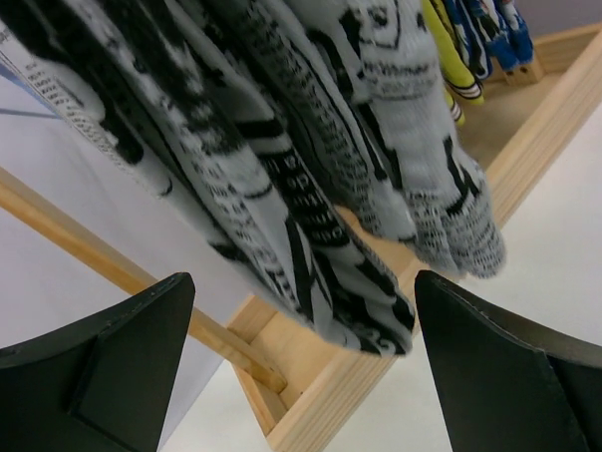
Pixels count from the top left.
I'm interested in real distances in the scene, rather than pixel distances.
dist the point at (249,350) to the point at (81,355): 39.2cm
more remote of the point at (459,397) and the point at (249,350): The point at (249,350)
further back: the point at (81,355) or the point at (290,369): The point at (290,369)
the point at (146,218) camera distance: 55.8cm
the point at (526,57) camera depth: 39.9cm
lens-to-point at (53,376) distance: 6.8cm
